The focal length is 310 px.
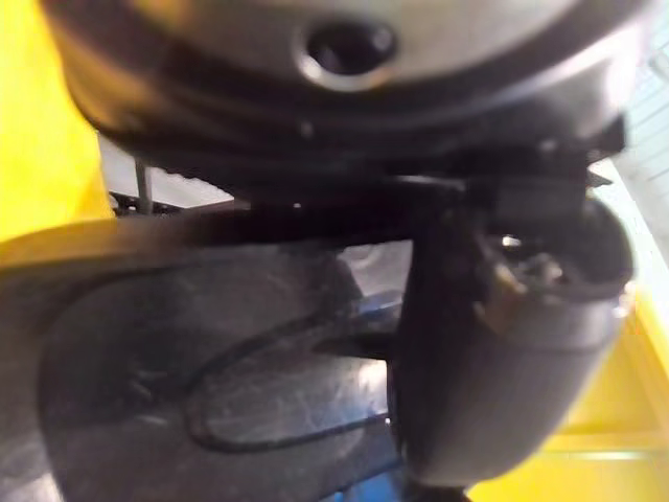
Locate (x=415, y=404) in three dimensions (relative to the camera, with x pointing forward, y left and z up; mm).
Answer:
(72, -15, -32)

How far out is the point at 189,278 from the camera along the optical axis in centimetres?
7.4

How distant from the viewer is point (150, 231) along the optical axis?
78mm

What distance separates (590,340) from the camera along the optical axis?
47mm

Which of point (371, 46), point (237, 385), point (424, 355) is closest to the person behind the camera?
point (371, 46)

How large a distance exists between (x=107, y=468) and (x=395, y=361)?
0.08m

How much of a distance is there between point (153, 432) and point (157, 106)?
0.274 ft

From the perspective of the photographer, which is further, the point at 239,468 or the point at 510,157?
the point at 239,468

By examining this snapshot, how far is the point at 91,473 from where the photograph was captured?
82 mm

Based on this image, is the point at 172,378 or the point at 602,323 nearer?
the point at 602,323

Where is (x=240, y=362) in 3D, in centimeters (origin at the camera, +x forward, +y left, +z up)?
(8.8, 3.0, -2.7)

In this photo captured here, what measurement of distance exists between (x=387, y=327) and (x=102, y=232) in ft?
0.26

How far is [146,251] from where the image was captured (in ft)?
0.23

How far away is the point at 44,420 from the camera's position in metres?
0.07

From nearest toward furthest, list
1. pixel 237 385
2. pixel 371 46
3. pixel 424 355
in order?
pixel 371 46, pixel 424 355, pixel 237 385

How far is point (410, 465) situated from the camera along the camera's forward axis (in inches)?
3.20

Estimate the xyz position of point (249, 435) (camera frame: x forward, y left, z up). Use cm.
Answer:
(9.3, 3.0, -5.0)

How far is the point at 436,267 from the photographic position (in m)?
0.06

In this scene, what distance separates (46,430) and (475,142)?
0.11m

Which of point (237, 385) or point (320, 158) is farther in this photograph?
point (237, 385)

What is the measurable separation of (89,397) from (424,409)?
82mm

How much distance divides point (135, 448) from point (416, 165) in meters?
0.10

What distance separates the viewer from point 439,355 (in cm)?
6.0
